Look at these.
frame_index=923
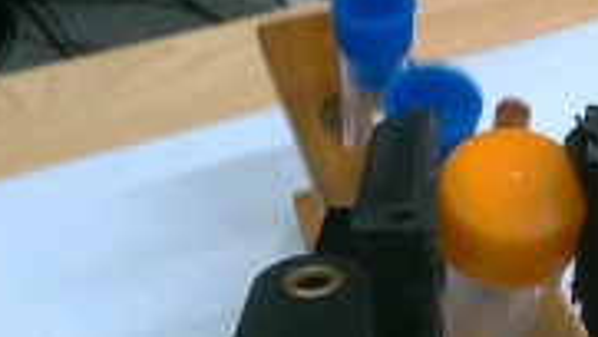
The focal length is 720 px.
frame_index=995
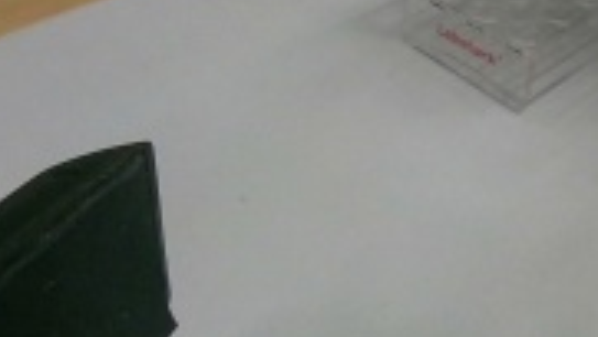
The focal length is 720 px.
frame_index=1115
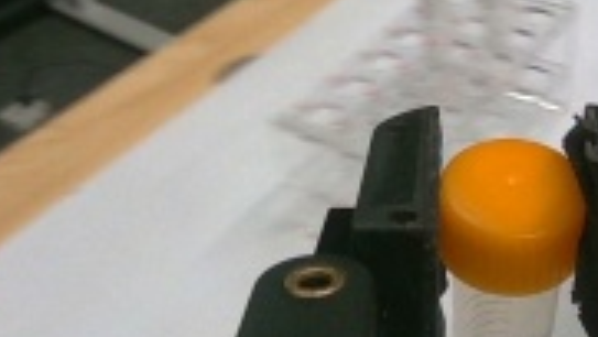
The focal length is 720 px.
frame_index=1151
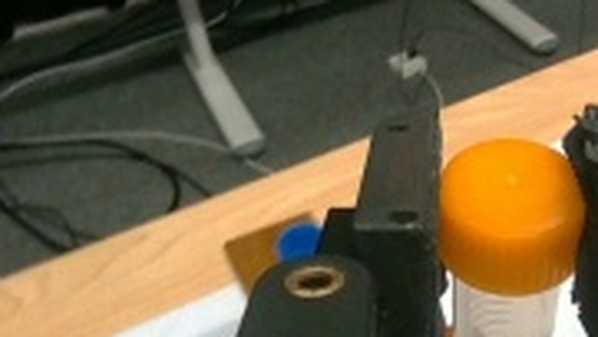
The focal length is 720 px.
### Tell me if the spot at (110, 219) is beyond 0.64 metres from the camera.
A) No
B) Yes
B)

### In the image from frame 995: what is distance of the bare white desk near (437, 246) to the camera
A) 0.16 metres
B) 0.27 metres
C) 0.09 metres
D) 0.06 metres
B)

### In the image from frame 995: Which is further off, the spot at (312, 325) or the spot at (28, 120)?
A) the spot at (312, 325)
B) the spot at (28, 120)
B)

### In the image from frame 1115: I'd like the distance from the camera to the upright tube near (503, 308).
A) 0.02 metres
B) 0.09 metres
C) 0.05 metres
B)

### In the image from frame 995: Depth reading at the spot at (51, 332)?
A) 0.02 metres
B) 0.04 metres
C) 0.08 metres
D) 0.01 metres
C)

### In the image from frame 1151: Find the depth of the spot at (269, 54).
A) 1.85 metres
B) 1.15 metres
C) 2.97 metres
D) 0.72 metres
A)

